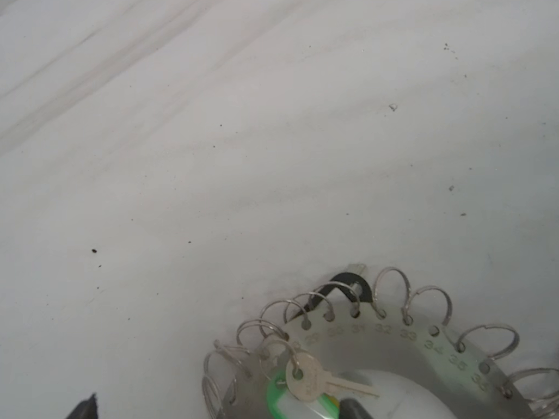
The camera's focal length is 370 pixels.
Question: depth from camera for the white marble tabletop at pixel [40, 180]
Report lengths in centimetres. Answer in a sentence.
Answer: Along the camera's viewing axis, the white marble tabletop at pixel [40, 180] is 21.1 centimetres out.

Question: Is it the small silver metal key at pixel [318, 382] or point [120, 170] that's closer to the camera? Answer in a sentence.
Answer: Between the small silver metal key at pixel [318, 382] and point [120, 170], the one closer to the camera is the small silver metal key at pixel [318, 382].

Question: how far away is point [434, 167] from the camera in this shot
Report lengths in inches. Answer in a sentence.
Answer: From where the picture was taken, point [434, 167] is about 8.3 inches away.

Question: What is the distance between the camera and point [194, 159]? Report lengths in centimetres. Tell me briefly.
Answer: The camera sees point [194, 159] at a depth of 21.4 centimetres.

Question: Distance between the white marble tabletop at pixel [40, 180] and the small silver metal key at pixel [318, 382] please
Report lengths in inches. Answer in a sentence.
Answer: A string stretched from the white marble tabletop at pixel [40, 180] to the small silver metal key at pixel [318, 382] would measure 7.7 inches.

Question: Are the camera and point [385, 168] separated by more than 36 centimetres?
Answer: no

